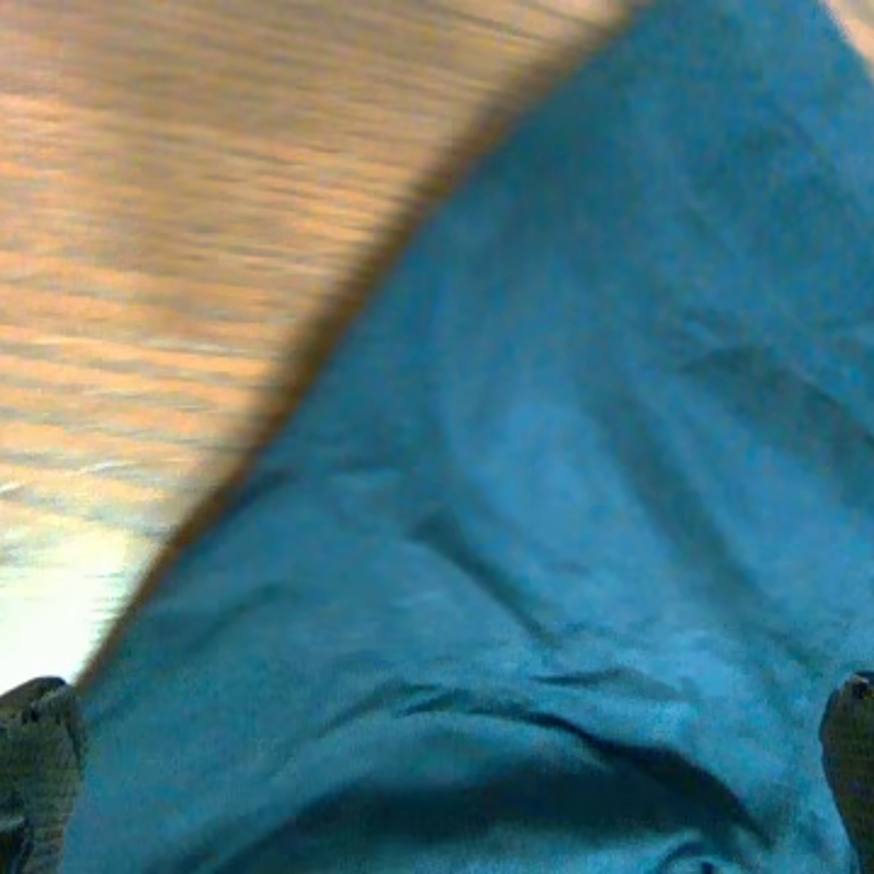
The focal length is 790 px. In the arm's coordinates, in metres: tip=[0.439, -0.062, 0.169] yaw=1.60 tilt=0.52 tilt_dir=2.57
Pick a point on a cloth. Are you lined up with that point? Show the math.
Cloth: pixel (712, 452)
Going straight down, the gripper lands at: (294, 523)
Error right in the image ≈ 0.158 m
Error up in the image ≈ 0.021 m
Image right, in the arm's axes = (cos(yaw), sin(yaw)) = (cos(1.60), sin(1.60)) = (-0.029, 1.000)
Image up, in the arm's axes = (-sin(yaw), cos(yaw)) = (-1.000, -0.029)
Move = error right * image right + error up * image up = 0.158 * (-0.029, 1.000) + 0.021 * (-1.000, -0.029) = (-0.026, 0.157) m
New position = tip + move = (0.439, -0.062) + (-0.026, 0.157) = (0.413, 0.095) m
Distance to move = sqrt((-0.026)^2 + 0.157^2) = 0.159 m
Lined up (within 0.02 m)? 0.159 >= 0.02, so no
